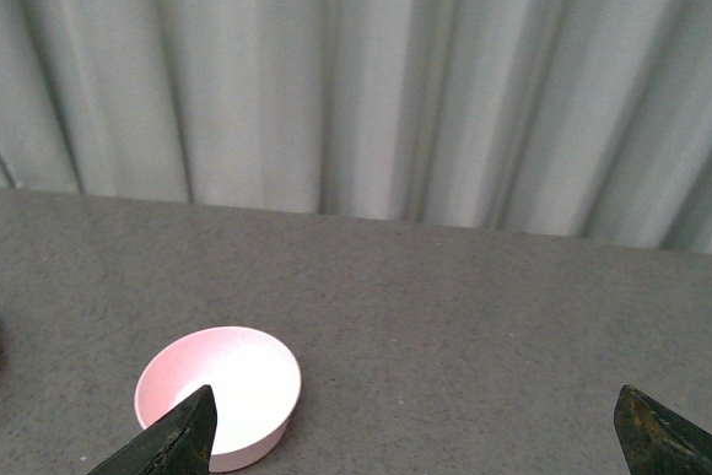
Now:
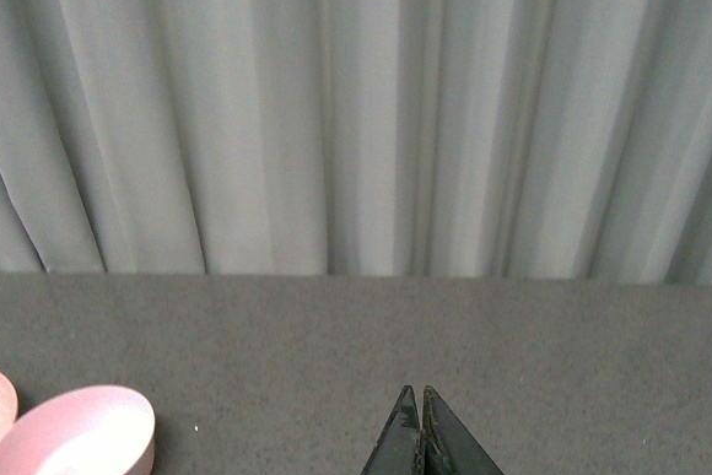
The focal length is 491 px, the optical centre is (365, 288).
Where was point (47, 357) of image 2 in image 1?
[17, 280]
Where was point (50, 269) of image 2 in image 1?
[21, 186]
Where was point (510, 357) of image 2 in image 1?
[501, 313]
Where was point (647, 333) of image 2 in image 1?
[639, 297]
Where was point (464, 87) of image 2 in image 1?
[481, 21]
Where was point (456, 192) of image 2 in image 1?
[460, 136]
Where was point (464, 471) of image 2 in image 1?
on the gripper
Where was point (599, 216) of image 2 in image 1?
[604, 174]
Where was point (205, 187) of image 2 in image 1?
[193, 108]
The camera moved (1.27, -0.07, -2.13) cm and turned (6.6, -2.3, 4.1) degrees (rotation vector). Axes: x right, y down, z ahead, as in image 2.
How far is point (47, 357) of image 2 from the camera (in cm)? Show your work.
In image 1: (17, 280)
Lens distortion: small
With the camera's turn undone = (17, 280) rotated by (-6.6, 2.3, -4.1) degrees = (46, 360)
Shift in y = 360 − 357 = 3 px, too small to triangulate
Estimated depth ≈ 54.7 cm
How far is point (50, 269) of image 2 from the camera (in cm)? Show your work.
In image 1: (21, 186)
Lens distortion: small
With the camera's turn undone = (21, 186) rotated by (-6.6, 2.3, -4.1) degrees = (50, 269)
Shift in x = 50 − 50 = 0 px, too small to triangulate
Estimated depth ≈ 69.6 cm
